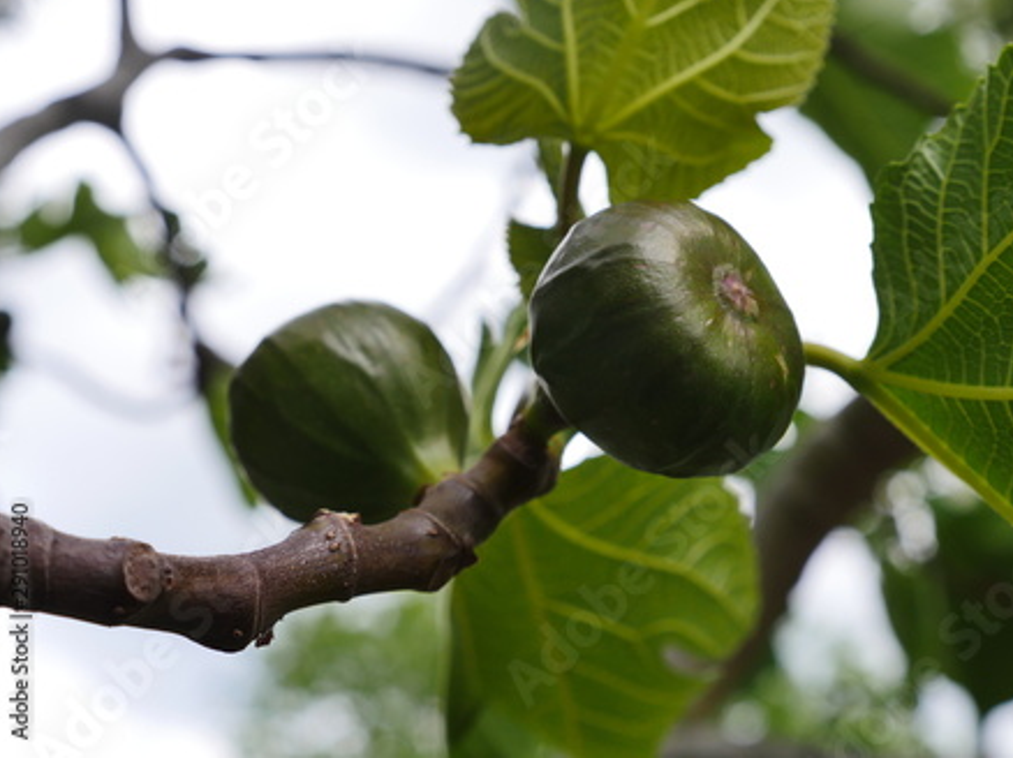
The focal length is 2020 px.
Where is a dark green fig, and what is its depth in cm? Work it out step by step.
Pixel: (667, 340)
Endpoints: (572, 229), (762, 451)
Apparent size = √((762 − 572)² + (451 − 229)²) = 292 px
Real size ≈ 4.2 cm
Distance from the camera = focal length × real size ÷ apparent size = 2020 × 4.2 ÷ 292 = 29.1 cm
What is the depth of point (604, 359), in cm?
28.8
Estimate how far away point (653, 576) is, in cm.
39.7
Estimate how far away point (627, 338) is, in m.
0.287
